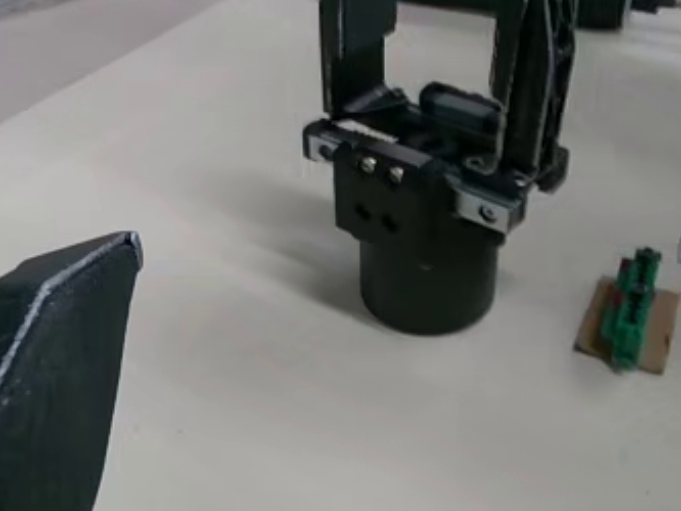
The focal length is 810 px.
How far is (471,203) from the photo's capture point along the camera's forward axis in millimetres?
233

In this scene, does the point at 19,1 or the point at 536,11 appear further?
the point at 19,1

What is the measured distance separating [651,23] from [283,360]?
33.5 cm

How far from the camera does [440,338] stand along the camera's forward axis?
0.260 metres

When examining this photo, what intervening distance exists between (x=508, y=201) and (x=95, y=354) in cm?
16.1

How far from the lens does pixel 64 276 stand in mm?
80

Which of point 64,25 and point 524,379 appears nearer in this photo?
point 524,379

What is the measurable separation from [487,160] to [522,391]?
0.070 m

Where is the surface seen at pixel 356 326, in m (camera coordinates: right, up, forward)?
(0.005, -0.023, 0.266)

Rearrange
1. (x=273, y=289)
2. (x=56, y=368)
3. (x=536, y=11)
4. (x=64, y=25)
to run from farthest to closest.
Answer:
1. (x=64, y=25)
2. (x=273, y=289)
3. (x=536, y=11)
4. (x=56, y=368)

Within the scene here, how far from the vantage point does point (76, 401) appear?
81 millimetres

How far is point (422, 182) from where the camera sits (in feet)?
0.754

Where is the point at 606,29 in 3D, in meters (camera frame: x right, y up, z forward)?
(0.153, 0.130, 0.454)

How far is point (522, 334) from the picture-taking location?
0.262 metres

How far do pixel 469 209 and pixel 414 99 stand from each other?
161mm

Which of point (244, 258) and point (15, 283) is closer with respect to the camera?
point (15, 283)

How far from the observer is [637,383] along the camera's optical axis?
244 millimetres

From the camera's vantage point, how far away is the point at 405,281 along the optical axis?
0.252 meters

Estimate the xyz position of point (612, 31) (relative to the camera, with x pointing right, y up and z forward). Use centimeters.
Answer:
(15.6, 12.9, 45.4)

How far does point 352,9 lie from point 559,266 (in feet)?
0.388

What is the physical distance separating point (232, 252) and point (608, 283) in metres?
0.134

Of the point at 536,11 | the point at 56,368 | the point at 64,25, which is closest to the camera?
the point at 56,368

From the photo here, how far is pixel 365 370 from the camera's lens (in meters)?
0.250
